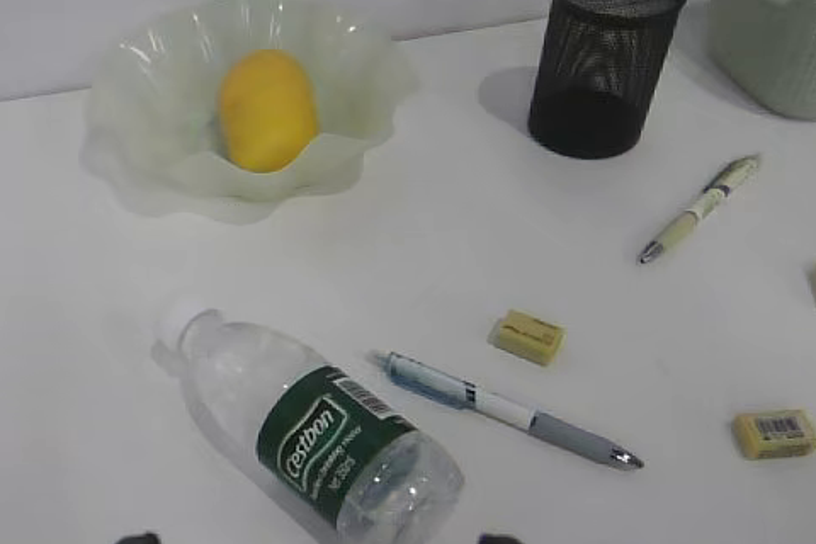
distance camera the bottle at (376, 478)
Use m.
0.352 metres
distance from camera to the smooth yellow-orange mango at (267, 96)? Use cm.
53.8 centimetres
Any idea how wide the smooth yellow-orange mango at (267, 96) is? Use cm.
6.3 centimetres
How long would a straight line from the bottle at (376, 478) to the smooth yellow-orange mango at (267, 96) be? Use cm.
29.5 centimetres
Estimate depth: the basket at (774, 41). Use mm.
575 millimetres
